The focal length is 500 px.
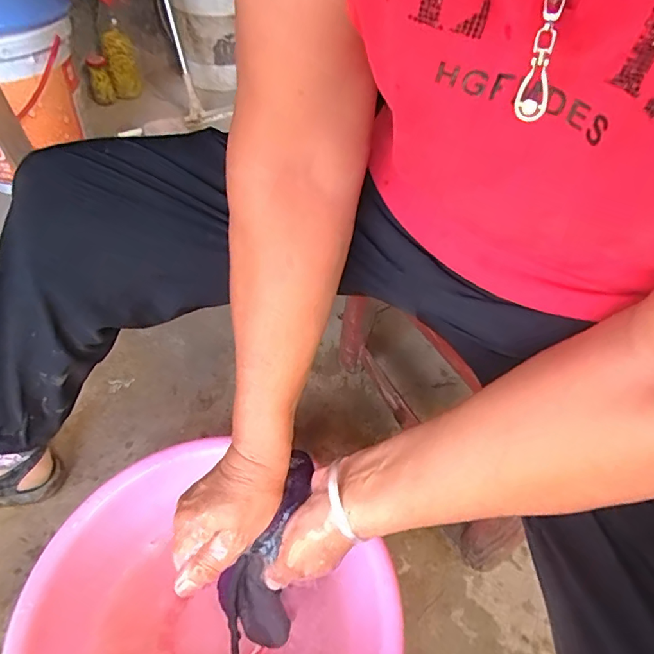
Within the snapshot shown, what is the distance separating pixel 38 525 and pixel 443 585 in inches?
20.63

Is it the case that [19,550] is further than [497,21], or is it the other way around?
[19,550]

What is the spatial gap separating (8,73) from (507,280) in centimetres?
105.8

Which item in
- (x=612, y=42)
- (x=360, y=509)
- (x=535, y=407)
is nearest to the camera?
(x=612, y=42)

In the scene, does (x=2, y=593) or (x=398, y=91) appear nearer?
(x=398, y=91)

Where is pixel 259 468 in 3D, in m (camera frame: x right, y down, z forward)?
(-0.052, 0.108, 0.381)

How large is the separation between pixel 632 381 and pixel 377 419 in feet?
1.80

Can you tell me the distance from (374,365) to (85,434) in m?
0.45

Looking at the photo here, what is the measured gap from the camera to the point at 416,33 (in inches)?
7.58

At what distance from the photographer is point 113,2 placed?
1.33 meters

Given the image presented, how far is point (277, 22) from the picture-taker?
0.24 meters

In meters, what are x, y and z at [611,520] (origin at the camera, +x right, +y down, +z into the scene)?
(0.149, 0.102, 0.268)

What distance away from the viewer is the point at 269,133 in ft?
0.93

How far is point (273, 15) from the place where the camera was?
0.24 m

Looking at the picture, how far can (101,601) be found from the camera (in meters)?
0.56

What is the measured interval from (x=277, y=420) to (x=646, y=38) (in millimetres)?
309

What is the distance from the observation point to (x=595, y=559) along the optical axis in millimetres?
264

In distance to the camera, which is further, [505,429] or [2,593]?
[2,593]

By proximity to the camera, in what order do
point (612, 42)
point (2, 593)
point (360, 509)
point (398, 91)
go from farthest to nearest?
point (2, 593)
point (360, 509)
point (398, 91)
point (612, 42)

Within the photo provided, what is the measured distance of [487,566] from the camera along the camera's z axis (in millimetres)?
617

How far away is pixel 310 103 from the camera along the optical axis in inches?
10.73

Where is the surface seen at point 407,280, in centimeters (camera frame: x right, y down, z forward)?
(6.0, -3.4, 37.0)

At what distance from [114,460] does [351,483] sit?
484 millimetres
